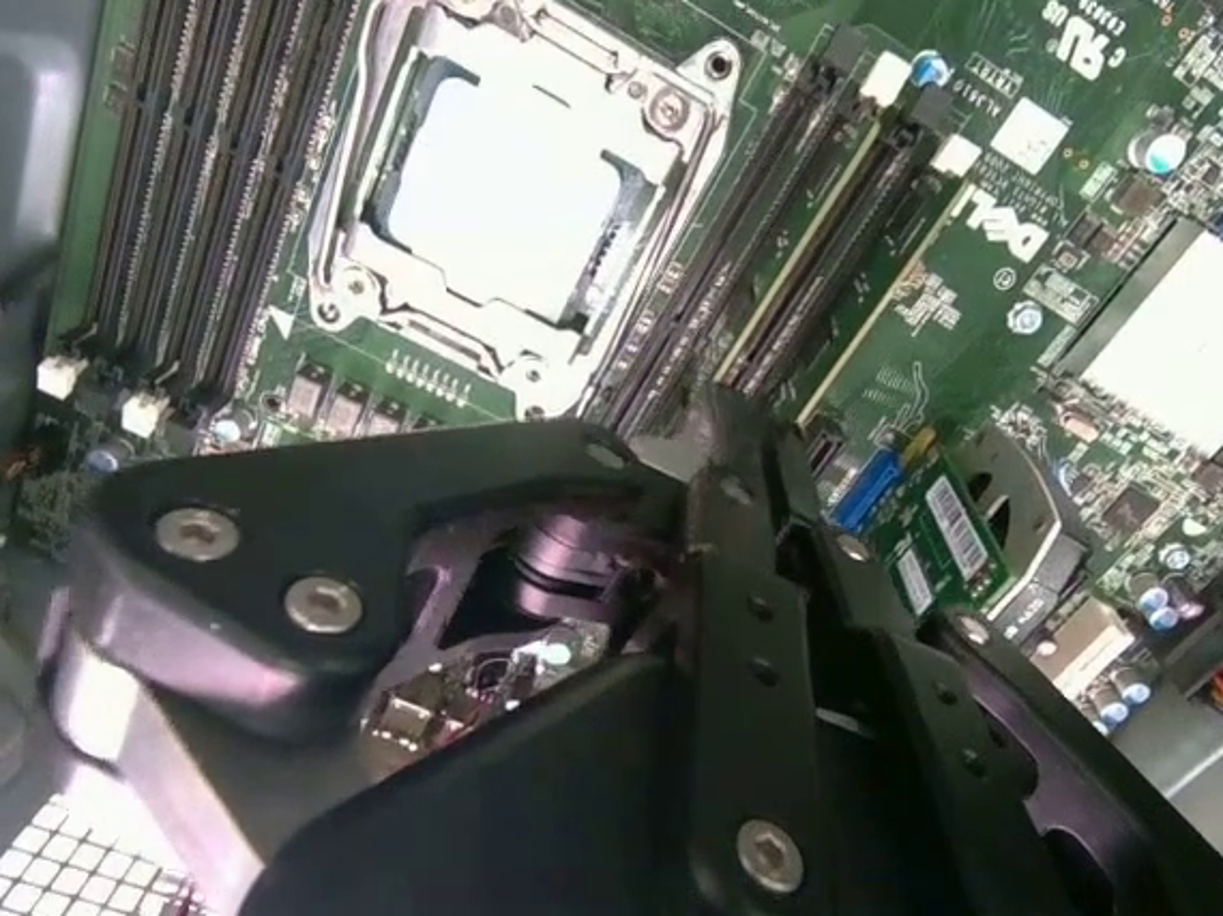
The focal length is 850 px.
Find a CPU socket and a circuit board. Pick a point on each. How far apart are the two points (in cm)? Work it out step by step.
CPU socket: at (522, 168), depth ≈ 18.4 cm
Circuit board: at (897, 256), depth ≈ 17.4 cm
Offset across the image ≈ 8.2 cm
Depth offset = 18.4 − 17.4 = 1.0 cm
Straight-line distance = √(offset across the image² + depth offset²) = √(8.2² + 1.0²) = 8.3 cm
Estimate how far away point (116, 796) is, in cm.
7.7
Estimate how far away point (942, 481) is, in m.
0.194
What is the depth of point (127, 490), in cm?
7.3
